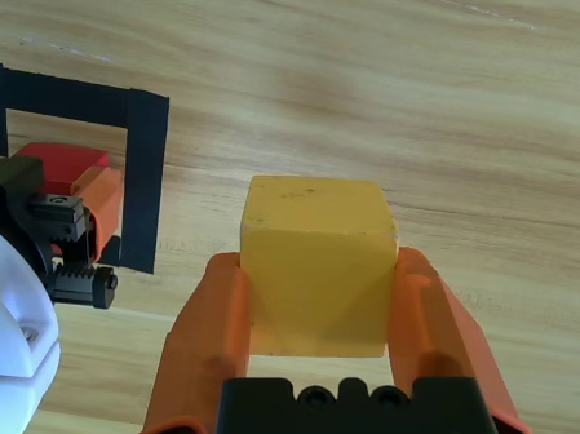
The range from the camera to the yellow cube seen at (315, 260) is 13.2 centimetres.
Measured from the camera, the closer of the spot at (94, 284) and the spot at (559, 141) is the spot at (94, 284).
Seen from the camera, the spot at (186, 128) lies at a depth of 26.3 centimetres.
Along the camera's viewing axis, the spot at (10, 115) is 26.2 centimetres out.
